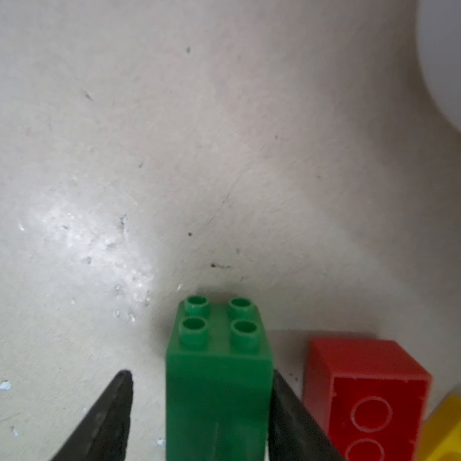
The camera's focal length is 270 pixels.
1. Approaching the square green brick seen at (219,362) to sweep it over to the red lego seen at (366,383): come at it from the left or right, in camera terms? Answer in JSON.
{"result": "left"}
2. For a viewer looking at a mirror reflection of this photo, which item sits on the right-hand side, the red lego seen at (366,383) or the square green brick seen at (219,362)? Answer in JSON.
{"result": "the square green brick"}
